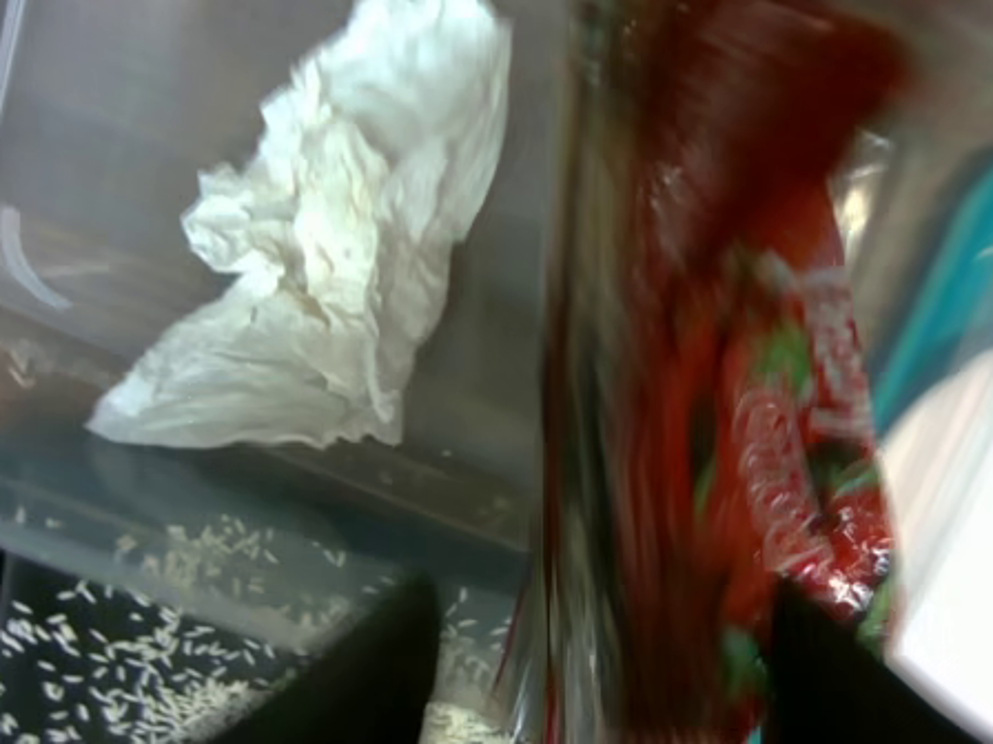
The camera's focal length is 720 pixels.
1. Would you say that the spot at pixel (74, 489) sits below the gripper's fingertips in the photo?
No.
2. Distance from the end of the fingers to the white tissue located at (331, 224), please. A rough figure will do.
Roughly 17 centimeters.
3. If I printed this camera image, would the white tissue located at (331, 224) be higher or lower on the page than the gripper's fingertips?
Higher.
